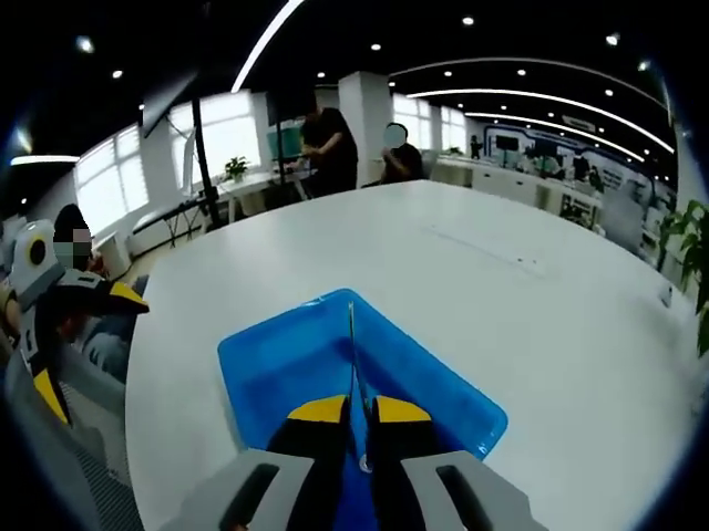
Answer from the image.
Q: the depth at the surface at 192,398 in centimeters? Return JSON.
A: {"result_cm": 16.0}
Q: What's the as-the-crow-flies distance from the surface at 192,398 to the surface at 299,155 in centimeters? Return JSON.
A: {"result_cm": 183.5}
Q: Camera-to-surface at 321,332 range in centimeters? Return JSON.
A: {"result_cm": 20.6}
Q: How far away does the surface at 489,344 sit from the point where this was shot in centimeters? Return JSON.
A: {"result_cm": 20.2}
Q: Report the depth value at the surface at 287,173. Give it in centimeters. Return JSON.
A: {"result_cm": 185.0}
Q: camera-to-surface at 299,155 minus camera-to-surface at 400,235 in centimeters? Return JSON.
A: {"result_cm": 114.7}
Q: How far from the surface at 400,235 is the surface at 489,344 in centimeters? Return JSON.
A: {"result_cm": 29.2}
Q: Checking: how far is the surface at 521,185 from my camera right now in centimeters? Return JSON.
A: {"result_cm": 176.1}
